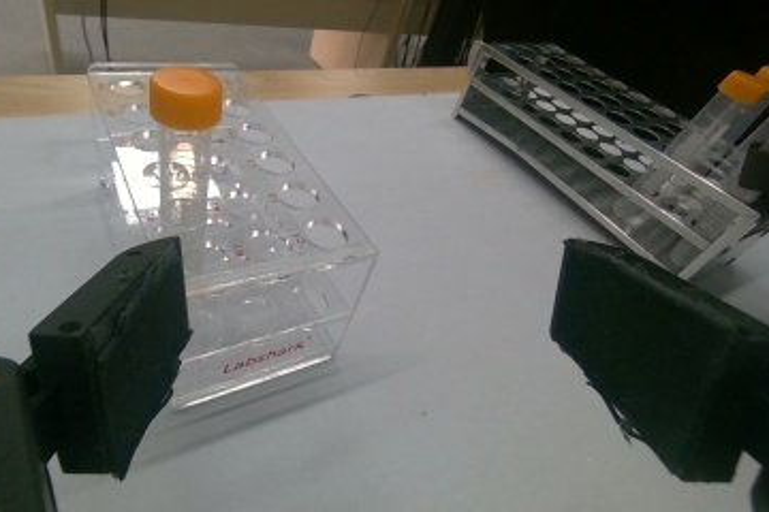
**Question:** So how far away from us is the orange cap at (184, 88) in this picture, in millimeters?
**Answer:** 131 mm

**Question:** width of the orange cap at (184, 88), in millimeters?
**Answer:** 20 mm

